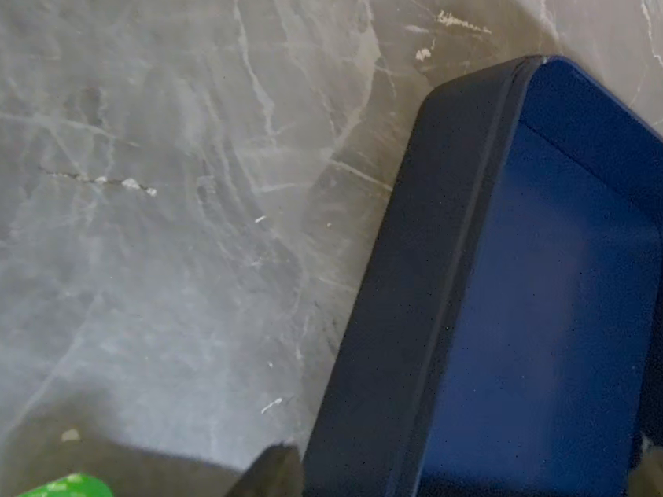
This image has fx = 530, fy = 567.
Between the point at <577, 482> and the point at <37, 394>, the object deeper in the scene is the point at <577, 482>.
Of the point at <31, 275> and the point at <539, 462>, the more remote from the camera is the point at <539, 462>.
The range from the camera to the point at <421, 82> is 210 mm.
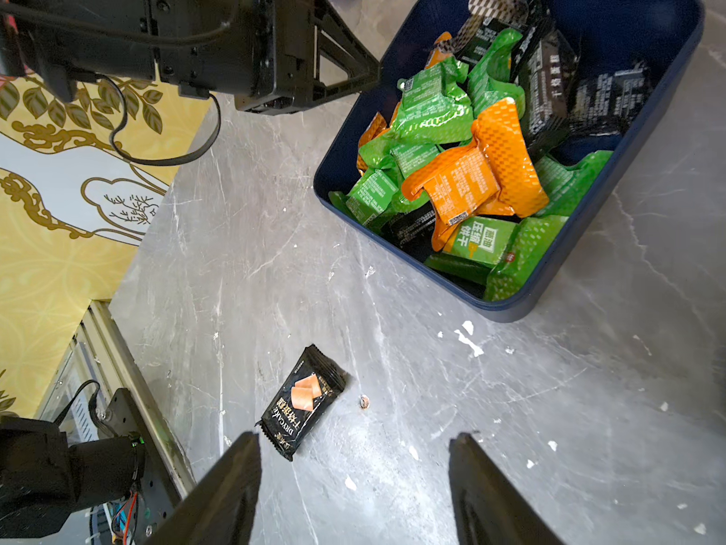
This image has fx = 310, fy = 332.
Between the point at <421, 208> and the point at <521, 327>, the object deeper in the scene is the point at <421, 208>.
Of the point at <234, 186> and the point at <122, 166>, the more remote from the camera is the point at <122, 166>.
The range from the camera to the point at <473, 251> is 214 mm.
